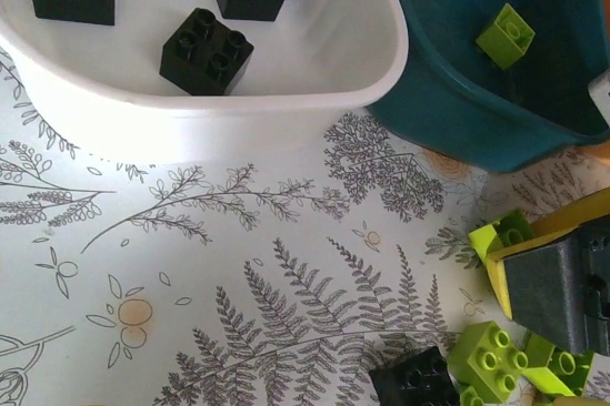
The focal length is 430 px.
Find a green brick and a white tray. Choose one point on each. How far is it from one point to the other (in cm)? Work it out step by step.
Green brick: at (486, 362), depth ≈ 22.4 cm
White tray: at (332, 54), depth ≈ 23.3 cm
Gap across the image ≈ 18.3 cm
Depth gap = 23.3 - 22.4 = 0.9 cm
Distance = √(gap across the image² + depth gap²) = √(18.3² + 0.9²) = 18.3 cm
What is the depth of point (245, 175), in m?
0.213
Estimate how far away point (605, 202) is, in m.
0.234
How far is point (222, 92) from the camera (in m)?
0.201
